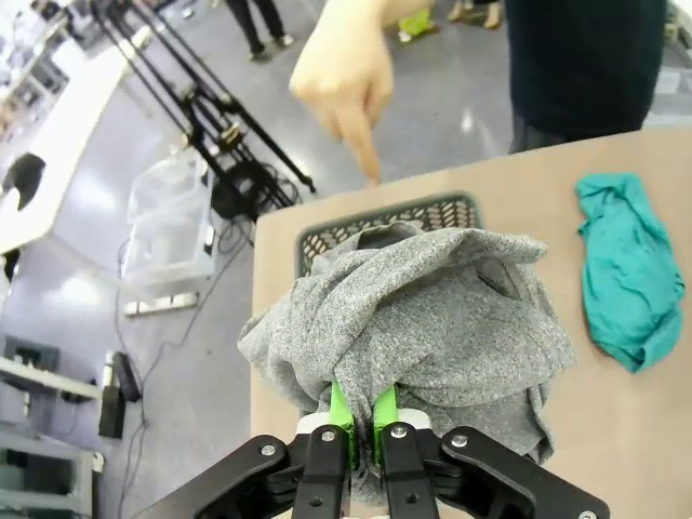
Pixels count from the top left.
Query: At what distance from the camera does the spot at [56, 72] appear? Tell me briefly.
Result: The estimated depth of the spot at [56, 72] from the camera is 387.6 cm.
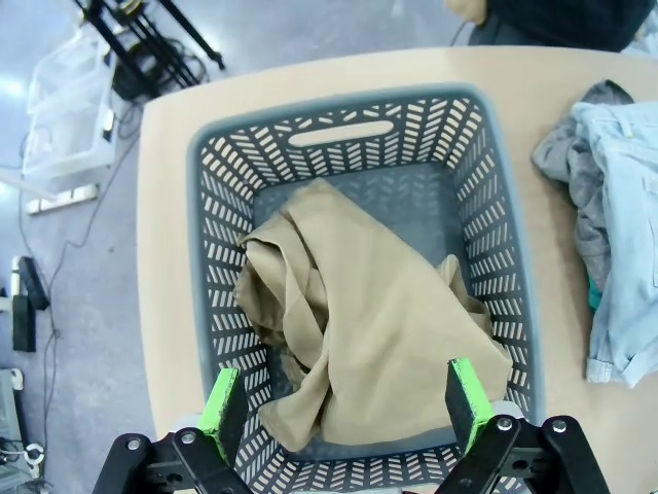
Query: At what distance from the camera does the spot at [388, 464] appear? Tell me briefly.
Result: The estimated depth of the spot at [388, 464] from the camera is 29.6 cm.
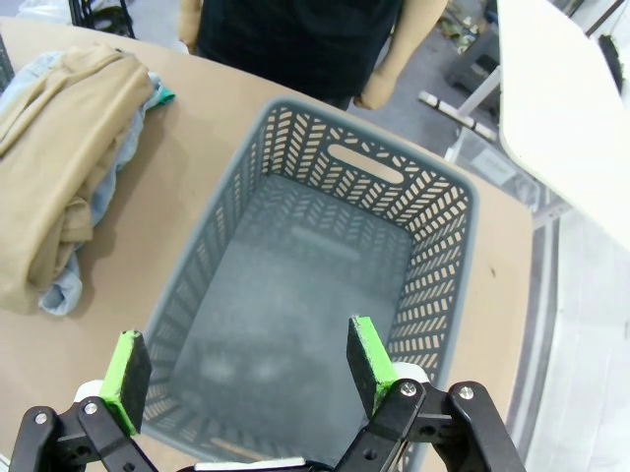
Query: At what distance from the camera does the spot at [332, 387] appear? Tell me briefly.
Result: The estimated depth of the spot at [332, 387] from the camera is 34.7 cm.
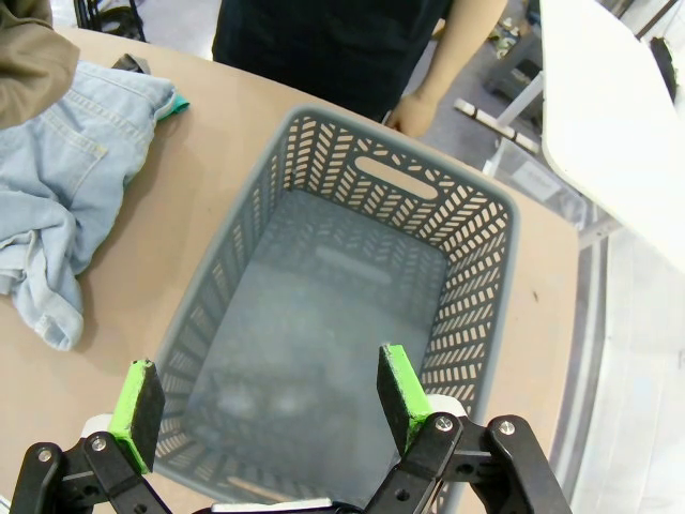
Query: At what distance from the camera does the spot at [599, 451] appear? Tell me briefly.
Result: The estimated depth of the spot at [599, 451] from the camera is 115.7 cm.
